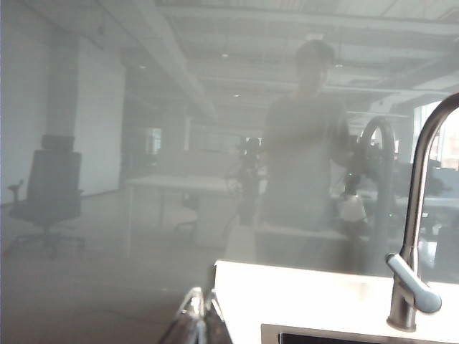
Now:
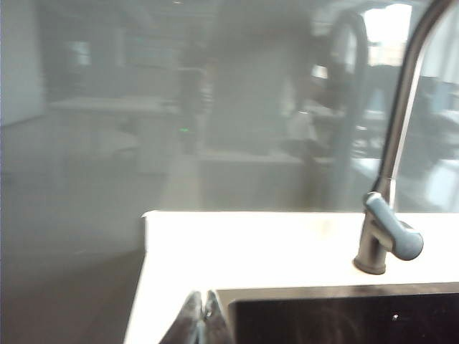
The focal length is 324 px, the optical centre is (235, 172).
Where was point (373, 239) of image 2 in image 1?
[401, 298]
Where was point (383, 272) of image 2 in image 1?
[414, 331]
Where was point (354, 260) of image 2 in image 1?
[388, 319]
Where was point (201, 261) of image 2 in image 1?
[255, 305]
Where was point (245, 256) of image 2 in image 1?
[291, 307]
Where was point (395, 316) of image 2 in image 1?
out of view
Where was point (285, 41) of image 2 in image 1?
[325, 140]
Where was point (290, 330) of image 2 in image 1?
out of view
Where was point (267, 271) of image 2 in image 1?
[309, 319]
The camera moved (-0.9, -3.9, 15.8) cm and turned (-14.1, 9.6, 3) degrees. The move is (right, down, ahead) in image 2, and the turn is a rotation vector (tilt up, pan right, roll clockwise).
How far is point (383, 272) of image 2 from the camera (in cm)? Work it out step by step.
In image 1: (414, 331)
Lens distortion: small
Corrected for the turn = (414, 331) rotated by (14.1, -9.6, -3) degrees = (343, 227)
Parallax in y = 227 - 272 = -45 px
Pixels from centre = 227 - 172 = 55 px
Depth = (focal length * move down - pixels from centre * move ahead) / parallax = (324 * (-3.9) - 55 * 15.8) / (-45) = (-1263.6 - 869) / (-45) = -2132.6 / (-45) = 47.4 cm
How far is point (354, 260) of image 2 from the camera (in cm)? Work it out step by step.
In image 1: (388, 319)
Lens distortion: small
Corrected for the turn = (388, 319) rotated by (14.1, -9.6, -3) degrees = (322, 219)
Parallax in y = 219 - 260 = -41 px
Pixels from centre = 219 - 172 = 47 px
Depth = (focal length * move down - pixels from centre * move ahead) / parallax = (324 * (-3.9) - 47 * 15.8) / (-41) = (-1263.6 - 742.6) / (-41) = -2006.2 / (-41) = 48.9 cm
